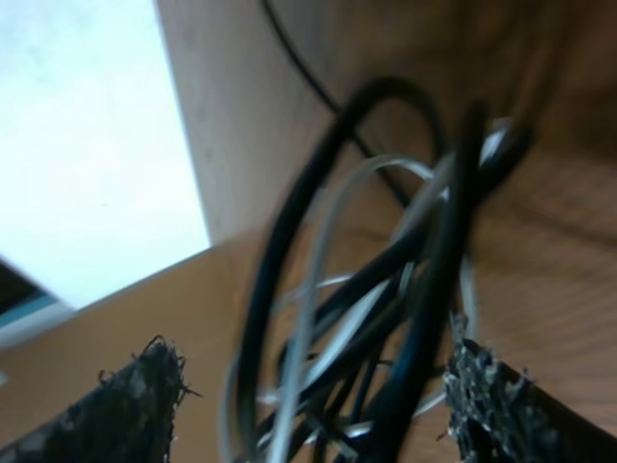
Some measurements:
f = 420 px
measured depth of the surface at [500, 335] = 18.0 centimeters.
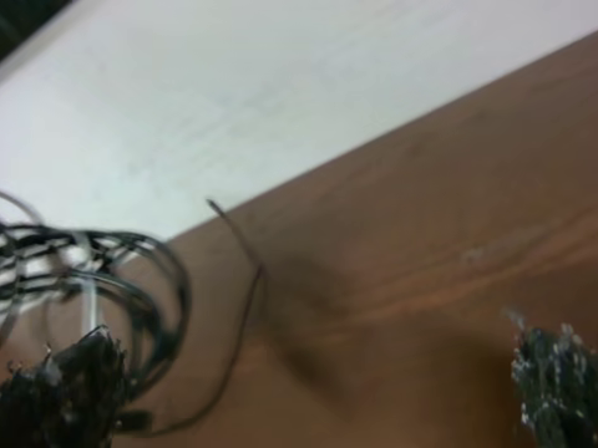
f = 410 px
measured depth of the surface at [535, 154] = 39.6 centimeters.
